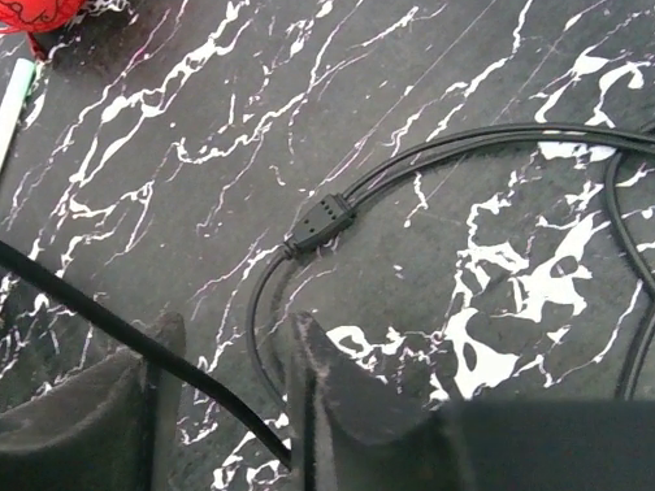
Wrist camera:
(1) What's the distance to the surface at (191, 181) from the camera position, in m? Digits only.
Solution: 0.29
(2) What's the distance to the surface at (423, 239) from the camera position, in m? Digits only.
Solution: 0.22
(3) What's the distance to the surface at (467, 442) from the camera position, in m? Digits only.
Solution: 0.03
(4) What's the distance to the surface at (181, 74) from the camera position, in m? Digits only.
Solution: 0.32
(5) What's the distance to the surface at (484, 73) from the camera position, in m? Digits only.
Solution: 0.23
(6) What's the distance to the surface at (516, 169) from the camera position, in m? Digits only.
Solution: 0.21
